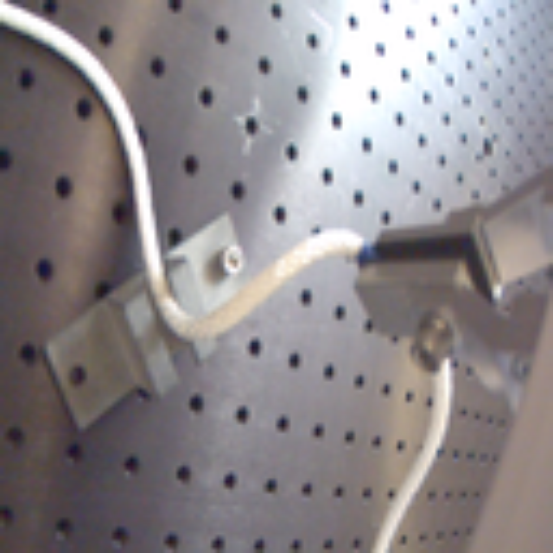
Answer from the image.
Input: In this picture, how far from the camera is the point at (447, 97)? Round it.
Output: approx. 12 inches
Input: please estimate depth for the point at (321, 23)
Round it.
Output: approx. 9 inches
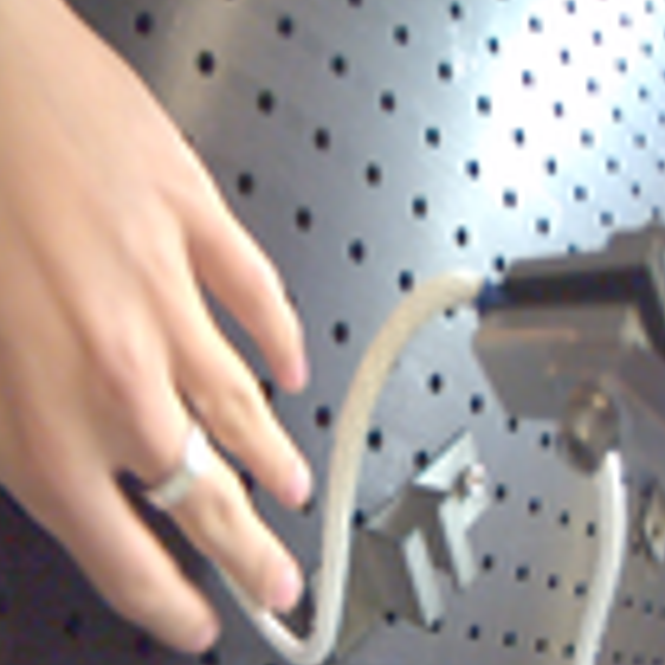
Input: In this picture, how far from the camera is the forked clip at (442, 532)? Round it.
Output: approx. 10 inches
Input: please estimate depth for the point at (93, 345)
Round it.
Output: approx. 6 inches
